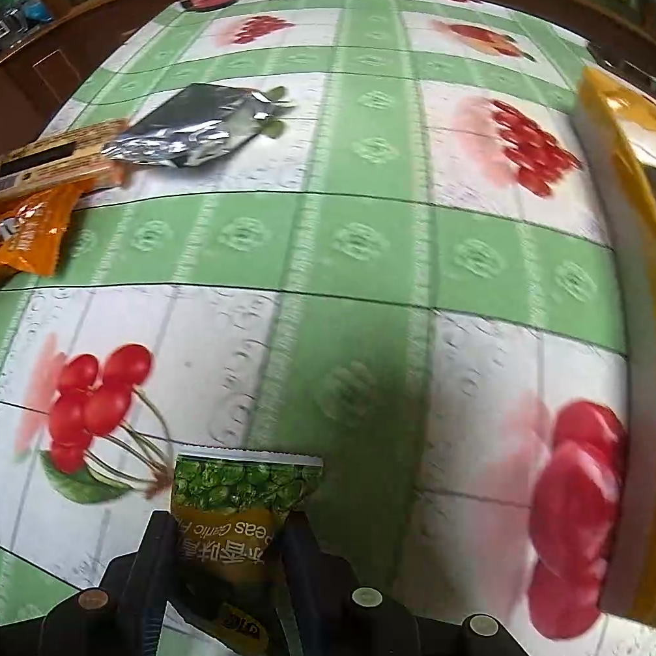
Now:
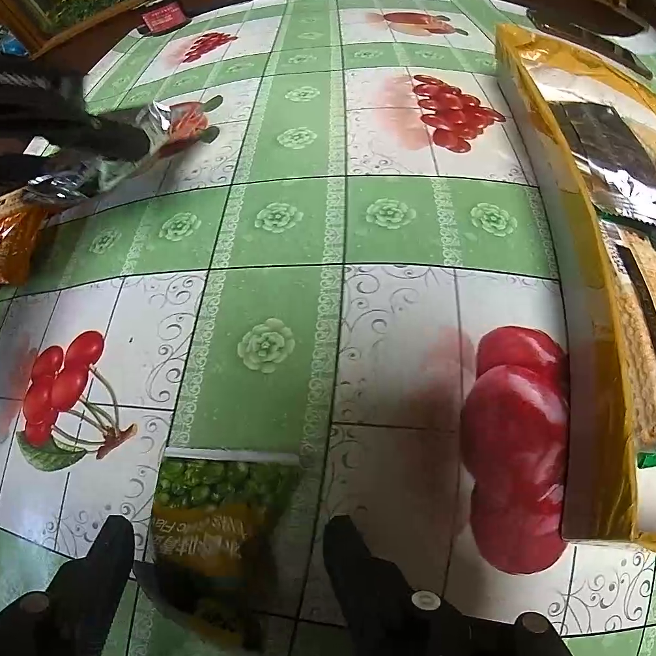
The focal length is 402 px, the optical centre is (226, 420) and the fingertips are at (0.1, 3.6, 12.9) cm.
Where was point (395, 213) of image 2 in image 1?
[484, 259]
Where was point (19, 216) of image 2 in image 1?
[49, 194]
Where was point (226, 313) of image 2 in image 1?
[303, 347]
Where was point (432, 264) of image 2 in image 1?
[519, 322]
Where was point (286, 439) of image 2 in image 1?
[364, 500]
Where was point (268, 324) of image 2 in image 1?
[352, 368]
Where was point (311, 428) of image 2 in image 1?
[391, 491]
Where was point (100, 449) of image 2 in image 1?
[150, 489]
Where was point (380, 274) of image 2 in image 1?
[469, 327]
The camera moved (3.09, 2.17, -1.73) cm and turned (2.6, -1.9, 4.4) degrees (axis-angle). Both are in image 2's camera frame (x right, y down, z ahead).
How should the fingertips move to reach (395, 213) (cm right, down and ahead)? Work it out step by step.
Match in image 1: (484, 259)
Lens distortion: too large to triangulate
Depth ≈ 14.7 cm
Right of the camera ≈ 7.4 cm
Down from the camera ≈ -9.0 cm
From the fingertips = (right, down, depth) - fingertips = (7.4, -9.0, 14.7) - (0.1, 3.6, 12.9) = (7.3, -12.6, 1.8) cm
Would closing now pinch that exact spot? no
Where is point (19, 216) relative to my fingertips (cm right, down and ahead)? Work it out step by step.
Match in image 1: (49, 194)
Lens distortion: too large to triangulate
Depth ≈ 21.4 cm
Right of the camera ≈ -13.6 cm
Down from the camera ≈ -13.4 cm
From the fingertips = (right, down, depth) - fingertips = (-13.6, -13.4, 21.4) - (0.1, 3.6, 12.9) = (-13.7, -17.0, 8.5) cm
Would closing now pinch that exact spot? no
